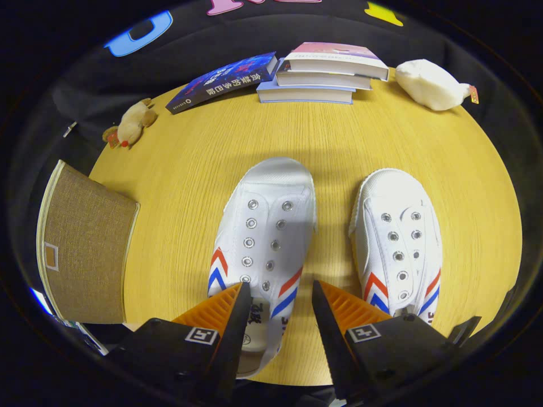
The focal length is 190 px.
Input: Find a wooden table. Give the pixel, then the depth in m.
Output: (187, 146), 0.293 m
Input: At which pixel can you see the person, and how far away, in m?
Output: This photo doesn't show any person.
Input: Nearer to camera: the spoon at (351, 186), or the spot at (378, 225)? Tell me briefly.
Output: No spoon in view, so I can't say.
